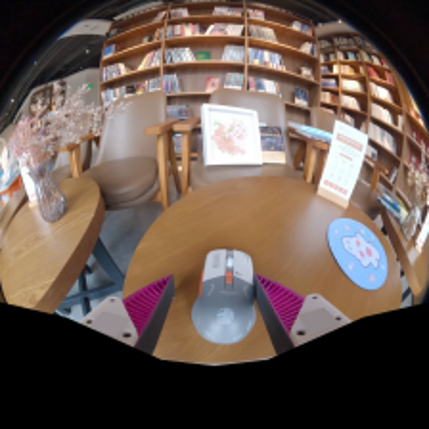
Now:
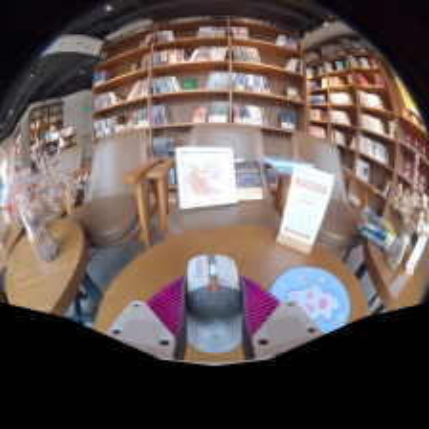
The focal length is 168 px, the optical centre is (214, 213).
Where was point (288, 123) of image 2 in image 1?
[301, 100]
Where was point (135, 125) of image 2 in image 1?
[145, 94]
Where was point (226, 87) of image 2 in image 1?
[242, 60]
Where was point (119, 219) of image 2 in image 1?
[136, 176]
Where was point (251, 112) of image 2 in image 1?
[266, 85]
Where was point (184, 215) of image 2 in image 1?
[209, 172]
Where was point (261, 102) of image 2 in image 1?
[276, 77]
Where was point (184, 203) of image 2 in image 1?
[210, 160]
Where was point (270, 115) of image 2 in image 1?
[284, 91]
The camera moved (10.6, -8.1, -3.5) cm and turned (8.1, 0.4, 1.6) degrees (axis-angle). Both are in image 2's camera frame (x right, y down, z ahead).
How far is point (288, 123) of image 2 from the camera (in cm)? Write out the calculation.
Match in image 1: (301, 100)
Lens distortion: too large to triangulate
Depth: about 161.8 cm
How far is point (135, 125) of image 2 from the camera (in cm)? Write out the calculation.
Match in image 1: (145, 94)
Lens distortion: too large to triangulate
Depth: about 159.4 cm
